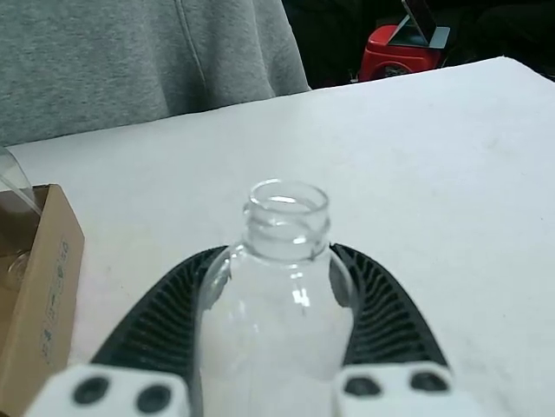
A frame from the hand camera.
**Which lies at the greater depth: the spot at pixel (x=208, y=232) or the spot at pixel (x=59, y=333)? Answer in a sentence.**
The spot at pixel (x=208, y=232) is further.

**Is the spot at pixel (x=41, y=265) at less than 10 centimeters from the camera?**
nope

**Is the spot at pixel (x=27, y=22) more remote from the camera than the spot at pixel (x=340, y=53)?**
nope

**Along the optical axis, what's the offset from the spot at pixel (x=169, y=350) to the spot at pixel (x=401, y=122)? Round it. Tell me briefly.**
Estimated 33 centimeters.

